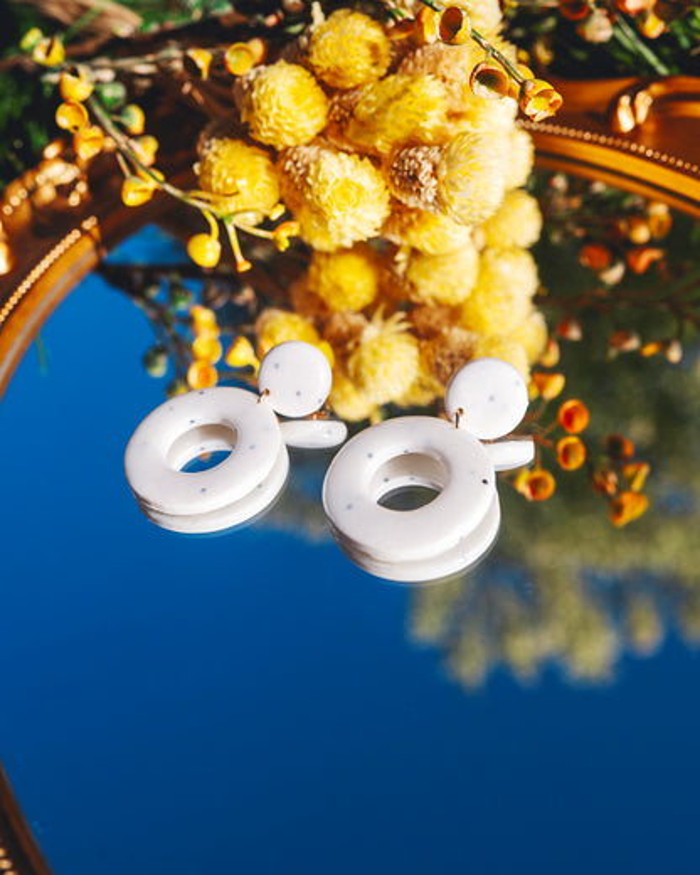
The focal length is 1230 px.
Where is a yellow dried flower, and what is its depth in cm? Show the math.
Pixel: (334, 197)
Opposite edges: (283, 159), (379, 229)
Span in pixels = √((379 − 283)² + (229 − 159)²) = 119 px
Physical span ≈ 2.8 cm
Distance = focal length × physical span ÷ span in pixels = 1230 × 2.8 ÷ 119 = 28.9 cm
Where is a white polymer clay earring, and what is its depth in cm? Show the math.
Pixel: (434, 470)
Opposite edges: (355, 561), (520, 377)
Span in pixels = √((520 − 355)² + (561 − 377)²) = 247 px
Physical span ≈ 5.4 cm
Distance = focal length × physical span ÷ span in pixels = 1230 × 5.4 ÷ 247 = 26.9 cm
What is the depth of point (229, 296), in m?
0.33
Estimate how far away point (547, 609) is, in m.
0.27
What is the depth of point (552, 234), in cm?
33.4
